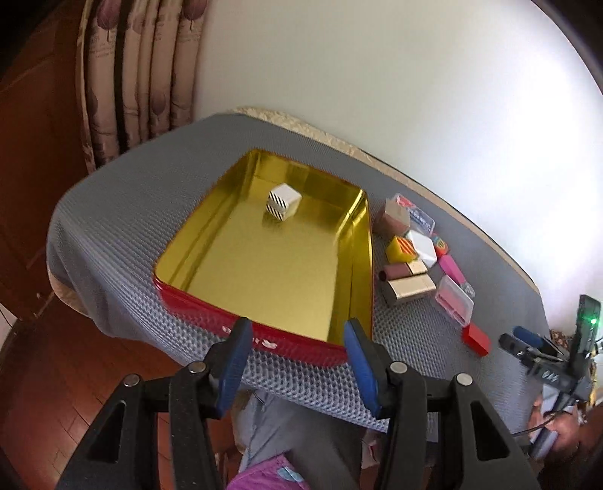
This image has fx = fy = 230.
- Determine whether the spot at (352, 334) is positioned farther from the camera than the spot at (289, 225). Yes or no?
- no
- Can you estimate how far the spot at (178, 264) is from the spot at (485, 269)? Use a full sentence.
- The distance from the spot at (485, 269) to the spot at (178, 264) is 59.6 cm.
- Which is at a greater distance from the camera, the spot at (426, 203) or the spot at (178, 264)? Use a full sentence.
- Of the spot at (426, 203) and the spot at (178, 264), the more distant from the viewpoint is the spot at (426, 203).
